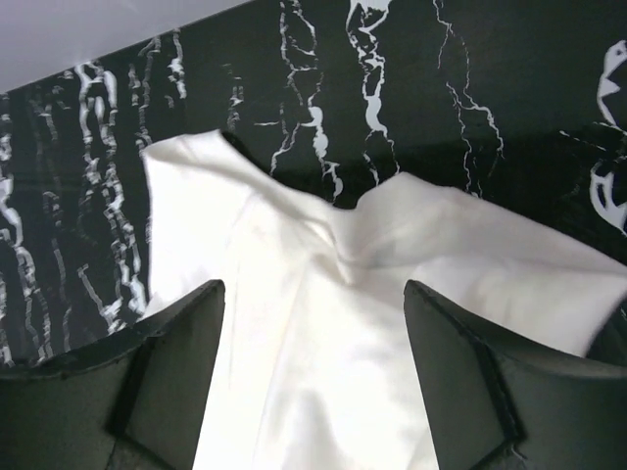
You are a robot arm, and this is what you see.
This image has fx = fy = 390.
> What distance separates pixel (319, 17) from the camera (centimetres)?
Close to 20.9 cm.
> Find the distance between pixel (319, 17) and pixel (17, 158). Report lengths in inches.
Around 11.6 in.
